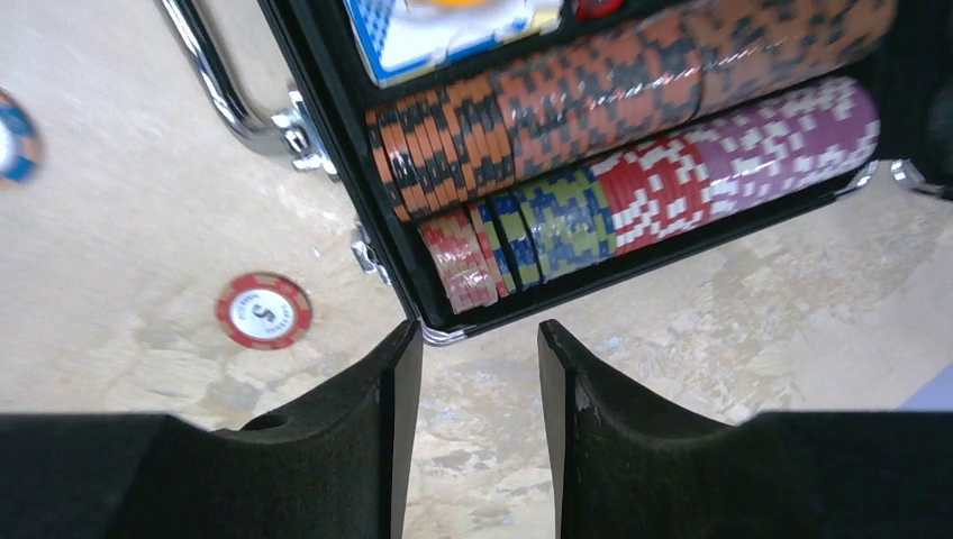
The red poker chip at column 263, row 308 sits 12 cm from the gripper's fingertips.
